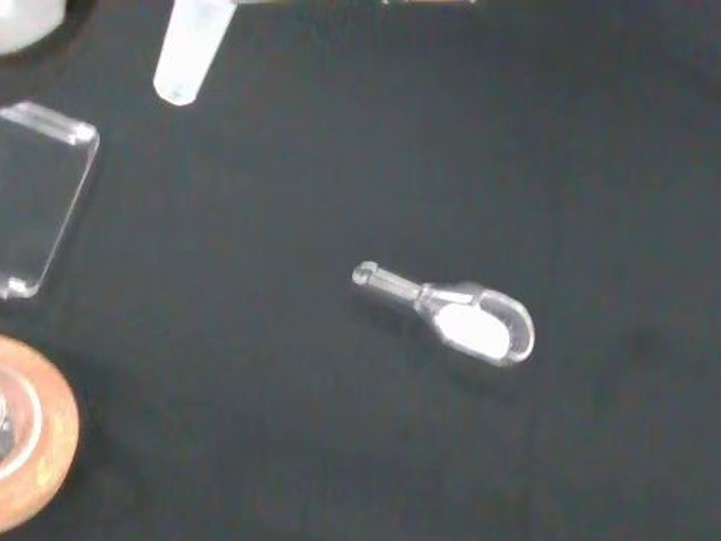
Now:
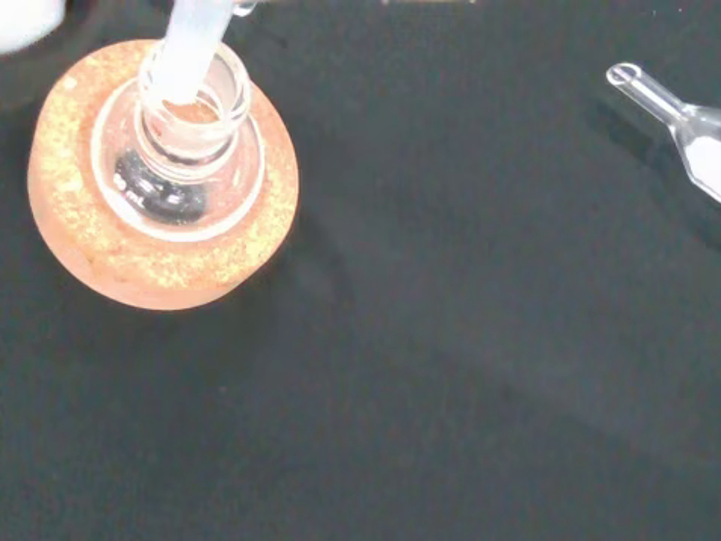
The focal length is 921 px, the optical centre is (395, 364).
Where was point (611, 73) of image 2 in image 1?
[355, 274]
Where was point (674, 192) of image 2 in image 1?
[433, 353]
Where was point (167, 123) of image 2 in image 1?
out of view
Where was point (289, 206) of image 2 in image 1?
[71, 438]
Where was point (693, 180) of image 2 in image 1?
[445, 342]
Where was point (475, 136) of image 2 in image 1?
[246, 343]
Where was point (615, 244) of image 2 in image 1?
[382, 405]
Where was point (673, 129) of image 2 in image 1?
[418, 306]
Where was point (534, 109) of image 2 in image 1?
[296, 312]
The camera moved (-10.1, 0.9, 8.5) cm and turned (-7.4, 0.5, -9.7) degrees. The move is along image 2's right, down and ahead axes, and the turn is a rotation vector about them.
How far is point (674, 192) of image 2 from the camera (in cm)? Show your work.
Match in image 1: (433, 353)
Lens distortion: small
Without the rotation = (433, 353) rotated by (7.4, -0.5, 9.7) degrees = (437, 240)
Shift in x = 437 - 674 = -237 px
Pixels from centre = 437 - 395 = 42 px
Depth = (focal length × move right - pixels from centre × move ahead) / shift = (921 × (-10.1) - 42 × 8.5) / (-237) = (-9302.1 - 357) / (-237) = -9659.1 / (-237) = 40.8 cm
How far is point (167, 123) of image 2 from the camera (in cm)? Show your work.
Match in image 1: out of view, so can't triangulate
Estimated depth ≈ 23.3 cm
